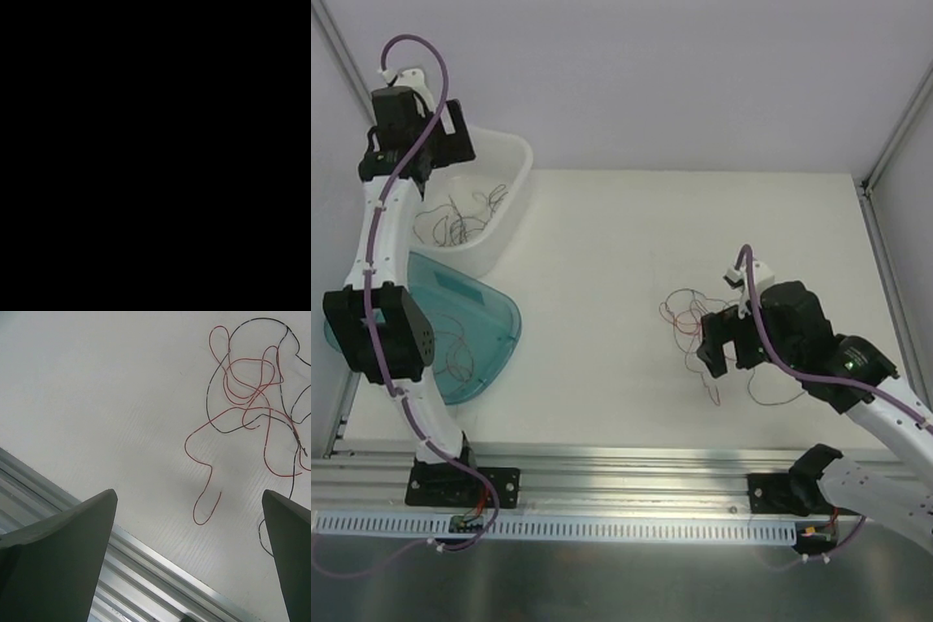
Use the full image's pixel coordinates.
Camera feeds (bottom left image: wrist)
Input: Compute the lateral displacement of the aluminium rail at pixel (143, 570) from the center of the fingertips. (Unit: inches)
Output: 2.6 in left
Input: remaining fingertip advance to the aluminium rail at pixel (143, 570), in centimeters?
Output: 2.9 cm
